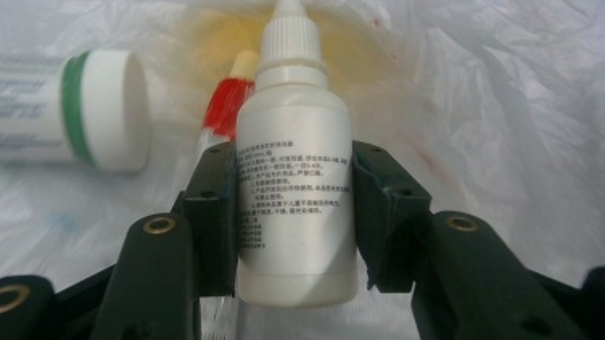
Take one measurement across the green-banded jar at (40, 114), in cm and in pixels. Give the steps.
True size ≈ 3.4 cm
Edges: (39, 164), (43, 57)
Size in the image = √((43 − 39)² + (164 − 57)²) = 107 px
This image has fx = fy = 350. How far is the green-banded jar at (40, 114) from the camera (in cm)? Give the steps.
Depth = focal length × true size ÷ size in the image = 350 × 3.4 ÷ 107 = 11.1 cm
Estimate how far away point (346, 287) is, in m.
0.091
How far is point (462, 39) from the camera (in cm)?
18.9
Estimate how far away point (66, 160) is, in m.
0.116
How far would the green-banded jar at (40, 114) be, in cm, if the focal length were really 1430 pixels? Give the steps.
Depth = focal length × true size ÷ size in the image = 1430 × 3.4 ÷ 107 = 45.4 cm
